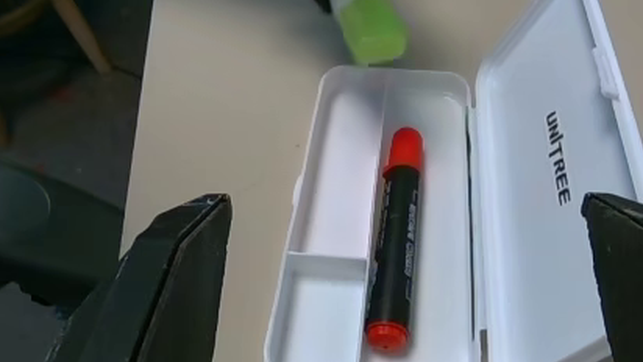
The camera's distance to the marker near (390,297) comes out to 25.4 cm.
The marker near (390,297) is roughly 1.8 cm across.
